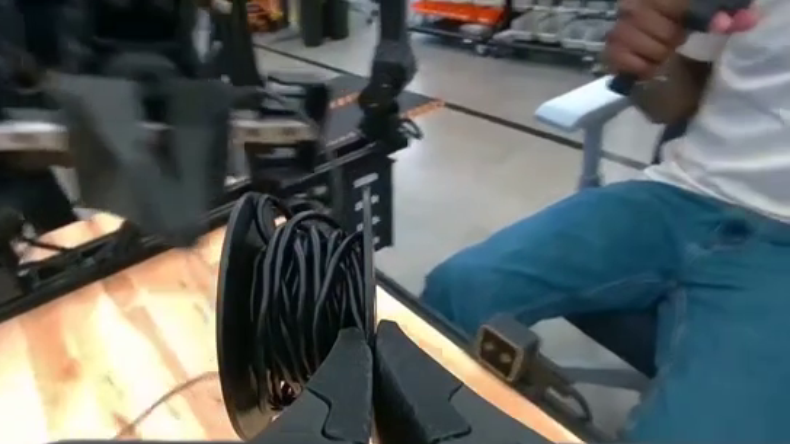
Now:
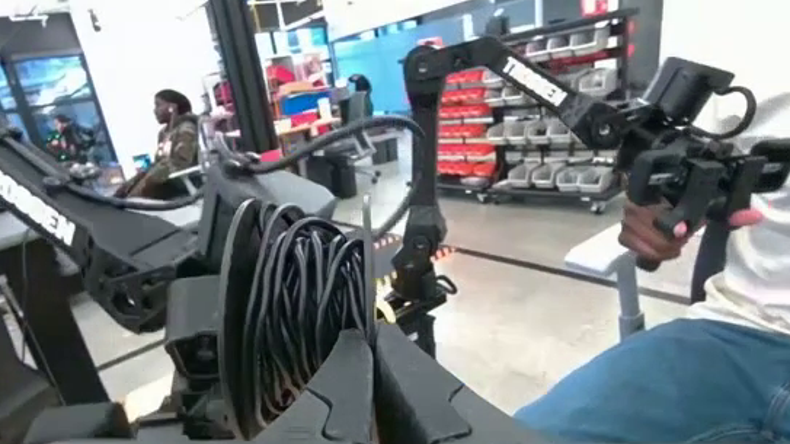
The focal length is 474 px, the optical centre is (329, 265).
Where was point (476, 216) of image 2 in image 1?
[471, 69]
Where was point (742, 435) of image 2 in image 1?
[650, 284]
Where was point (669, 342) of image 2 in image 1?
[614, 199]
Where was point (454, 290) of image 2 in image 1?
[419, 134]
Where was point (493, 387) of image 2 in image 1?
[457, 241]
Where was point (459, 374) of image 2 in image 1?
[427, 227]
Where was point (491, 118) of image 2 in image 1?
out of view
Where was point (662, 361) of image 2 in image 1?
[601, 215]
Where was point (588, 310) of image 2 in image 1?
[562, 175]
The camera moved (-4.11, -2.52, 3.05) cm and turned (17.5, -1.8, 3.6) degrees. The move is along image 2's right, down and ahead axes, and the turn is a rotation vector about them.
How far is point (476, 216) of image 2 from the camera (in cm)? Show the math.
Same point in image 1: (471, 69)
Lens distortion: small
Corrected for the turn = (471, 69) rotated by (-17.5, 1.8, -3.6) degrees = (469, 215)
Disparity in x = 469 - 476 = -7 px, too small to triangulate
Estimated depth ≈ 369.7 cm
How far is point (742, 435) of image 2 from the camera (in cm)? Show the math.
Same point in image 1: (650, 284)
Lens distortion: small
Corrected for the turn = (650, 284) rotated by (-17.5, 1.8, -3.6) degrees = (696, 415)
Disparity in x = 696 - 742 = -46 px
Pixels from centre = 696 - 329 = 367 px
Depth = (focal length · move right - pixels from centre · move ahead) / disparity = (474 · (-4.11) - 367 · 3.05) / (-46) = (-1948.14 - 1119.35) / (-46) = -3067.49 / (-46) = 66.7 cm
